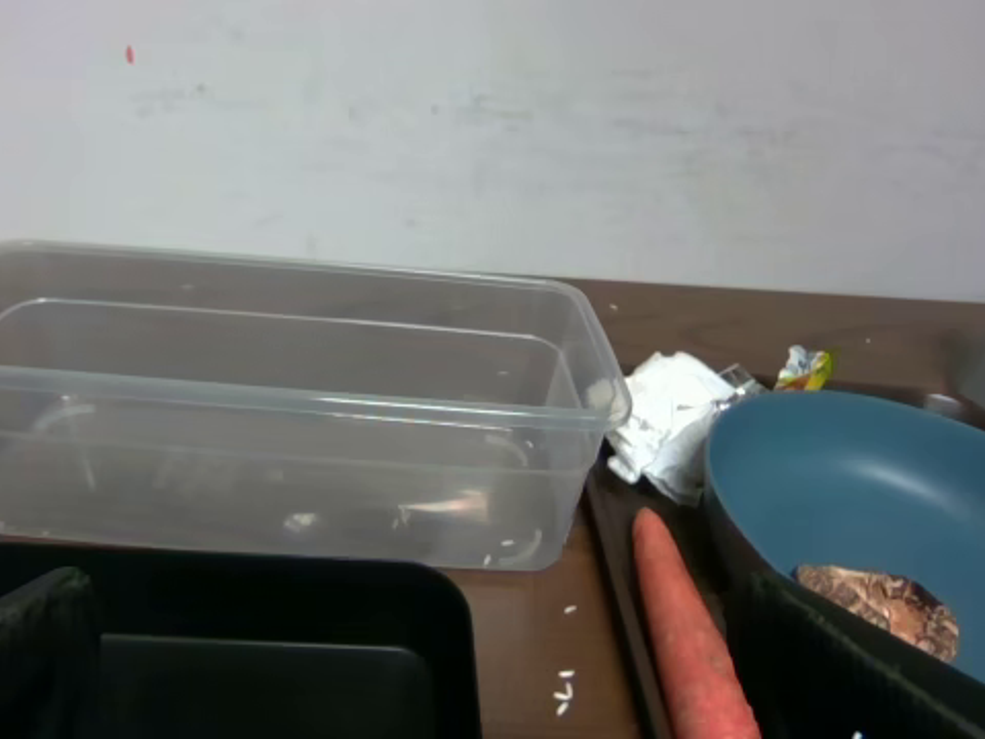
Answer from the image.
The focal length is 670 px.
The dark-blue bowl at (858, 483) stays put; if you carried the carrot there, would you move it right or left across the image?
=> right
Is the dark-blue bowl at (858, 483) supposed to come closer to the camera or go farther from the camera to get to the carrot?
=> closer
